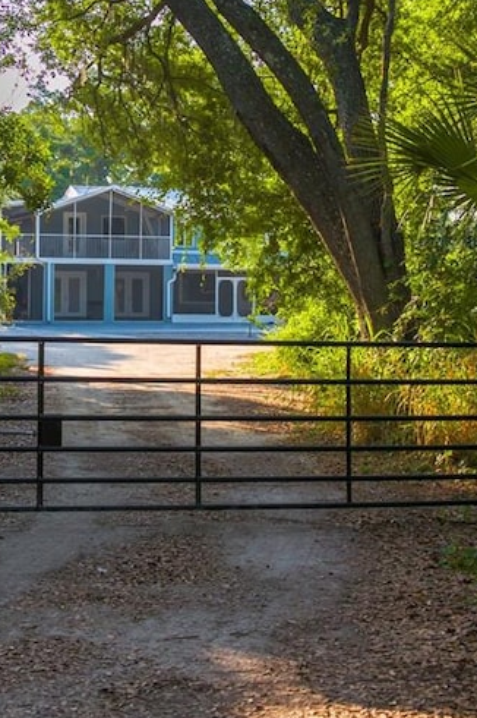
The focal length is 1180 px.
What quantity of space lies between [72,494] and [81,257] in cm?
3336

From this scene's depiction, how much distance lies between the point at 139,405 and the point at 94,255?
26.7 m

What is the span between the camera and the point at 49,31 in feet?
55.6

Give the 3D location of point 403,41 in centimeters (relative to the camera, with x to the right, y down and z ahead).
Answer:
(236, -453, 1672)

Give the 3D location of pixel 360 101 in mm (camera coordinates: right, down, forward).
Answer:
(1348, -2823, 12875)

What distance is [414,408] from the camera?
1146cm

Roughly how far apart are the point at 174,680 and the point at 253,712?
1.68ft

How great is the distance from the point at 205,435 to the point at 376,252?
10.3 feet

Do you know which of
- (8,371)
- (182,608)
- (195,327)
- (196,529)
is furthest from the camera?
(195,327)

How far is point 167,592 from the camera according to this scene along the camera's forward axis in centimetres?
669

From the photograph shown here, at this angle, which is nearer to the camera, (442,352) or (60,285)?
(442,352)

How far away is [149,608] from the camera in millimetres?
6326

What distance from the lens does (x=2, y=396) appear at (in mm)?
17406

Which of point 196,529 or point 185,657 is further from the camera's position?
point 196,529

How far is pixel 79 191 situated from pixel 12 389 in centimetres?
2667

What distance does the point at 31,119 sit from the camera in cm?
1785

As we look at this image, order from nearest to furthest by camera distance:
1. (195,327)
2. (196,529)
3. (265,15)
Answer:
(196,529), (265,15), (195,327)

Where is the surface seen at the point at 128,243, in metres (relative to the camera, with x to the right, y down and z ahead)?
(-4.11, -4.27, 43.60)

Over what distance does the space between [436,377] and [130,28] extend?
7729 millimetres

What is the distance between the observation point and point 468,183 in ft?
27.0

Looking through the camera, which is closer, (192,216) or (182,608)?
(182,608)

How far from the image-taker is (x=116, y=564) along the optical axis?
24.0 ft

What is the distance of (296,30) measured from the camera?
1560cm
